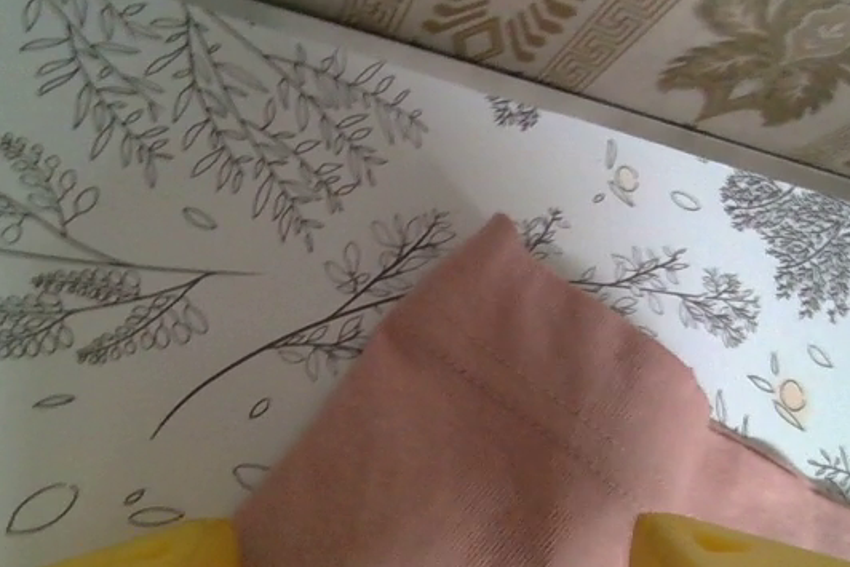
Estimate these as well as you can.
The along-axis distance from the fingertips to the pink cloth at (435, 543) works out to 1 centimeter.
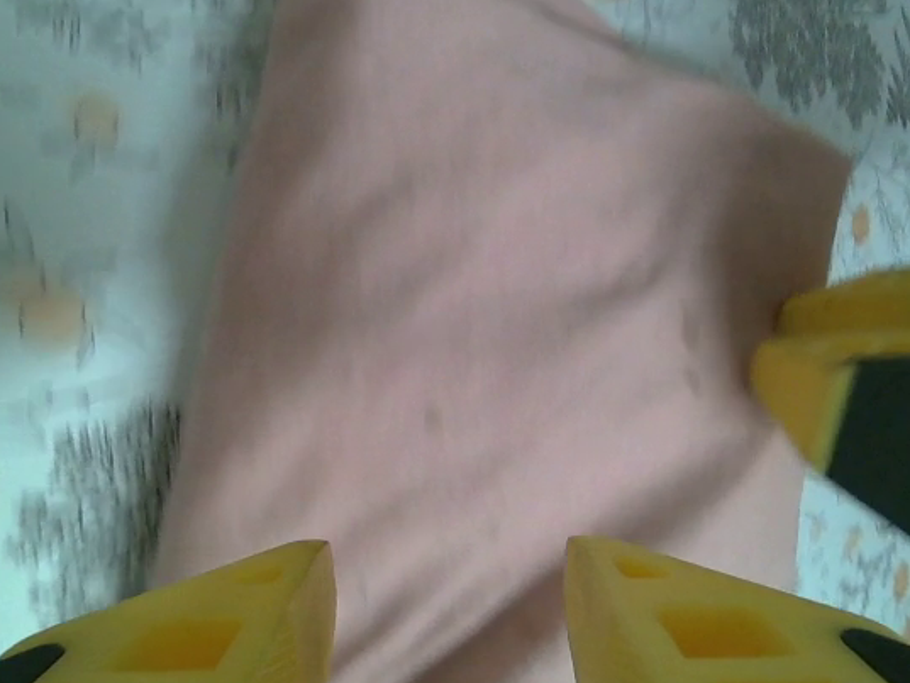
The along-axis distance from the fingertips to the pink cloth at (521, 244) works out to 9 centimeters.
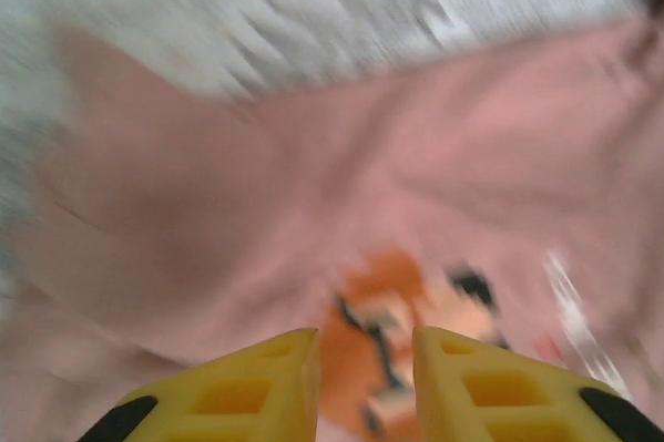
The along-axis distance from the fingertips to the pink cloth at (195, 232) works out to 13 centimeters.
